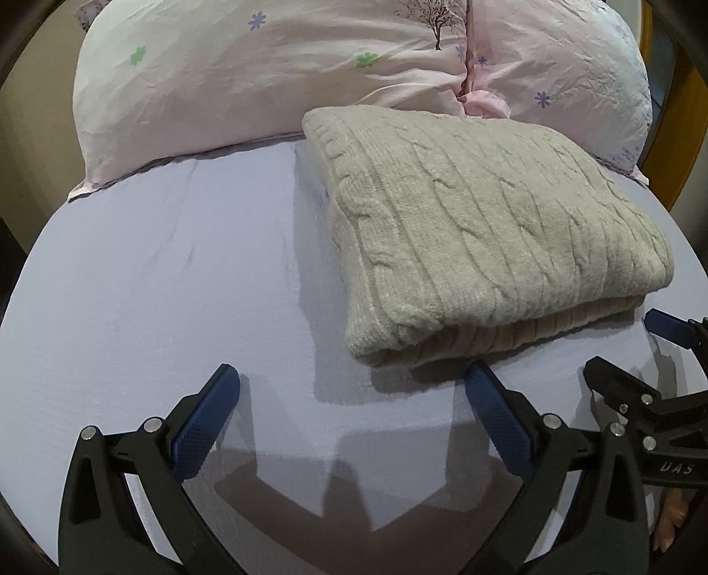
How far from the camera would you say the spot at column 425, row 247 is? Maybe 0.081m.
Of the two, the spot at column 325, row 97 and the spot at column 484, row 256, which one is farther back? That's the spot at column 325, row 97.
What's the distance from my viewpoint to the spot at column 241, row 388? Close to 0.104m.
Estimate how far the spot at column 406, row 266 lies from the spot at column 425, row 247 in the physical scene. approx 0.009m
